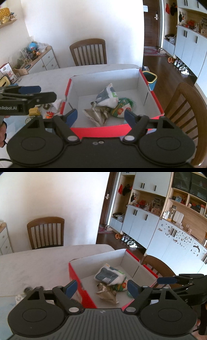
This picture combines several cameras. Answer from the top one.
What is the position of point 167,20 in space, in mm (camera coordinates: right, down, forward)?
(1859, -1917, 1704)

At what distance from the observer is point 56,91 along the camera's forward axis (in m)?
0.49

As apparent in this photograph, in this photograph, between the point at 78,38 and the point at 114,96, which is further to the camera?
the point at 78,38

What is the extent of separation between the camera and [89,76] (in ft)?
1.21

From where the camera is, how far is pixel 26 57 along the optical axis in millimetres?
966

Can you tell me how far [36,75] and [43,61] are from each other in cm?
46.3

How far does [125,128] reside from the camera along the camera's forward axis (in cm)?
22.1

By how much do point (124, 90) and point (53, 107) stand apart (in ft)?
1.11

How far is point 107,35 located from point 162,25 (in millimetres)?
2142

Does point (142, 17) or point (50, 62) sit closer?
point (142, 17)

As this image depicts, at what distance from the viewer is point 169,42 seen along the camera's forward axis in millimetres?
1877

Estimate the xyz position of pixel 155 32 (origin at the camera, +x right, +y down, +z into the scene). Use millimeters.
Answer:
(1627, -1677, 2214)

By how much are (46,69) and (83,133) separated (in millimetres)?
1128

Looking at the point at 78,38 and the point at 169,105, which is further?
the point at 78,38

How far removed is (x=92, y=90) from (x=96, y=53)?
907mm

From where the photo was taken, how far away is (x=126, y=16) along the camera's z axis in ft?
2.89

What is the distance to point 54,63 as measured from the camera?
1.27 m

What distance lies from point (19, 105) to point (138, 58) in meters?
1.42

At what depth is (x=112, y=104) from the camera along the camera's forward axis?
11.64 inches

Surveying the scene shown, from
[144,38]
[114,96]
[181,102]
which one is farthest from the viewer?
[144,38]

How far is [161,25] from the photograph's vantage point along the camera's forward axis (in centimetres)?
190.3

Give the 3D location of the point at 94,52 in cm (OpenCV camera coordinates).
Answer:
(-9.9, -46.0, 119.7)

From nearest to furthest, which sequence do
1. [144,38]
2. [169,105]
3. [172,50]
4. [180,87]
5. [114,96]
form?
[114,96]
[180,87]
[169,105]
[172,50]
[144,38]
